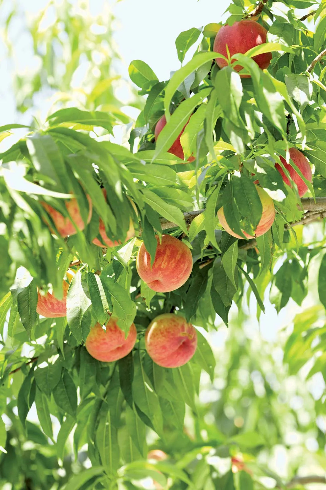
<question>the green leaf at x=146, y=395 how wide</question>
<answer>34 mm, roughly.</answer>
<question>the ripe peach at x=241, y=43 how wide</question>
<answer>76 mm, roughly.</answer>
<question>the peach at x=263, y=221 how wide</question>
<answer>64 mm, roughly.</answer>
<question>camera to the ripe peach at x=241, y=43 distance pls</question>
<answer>It's roughly 1082 mm from the lens.</answer>
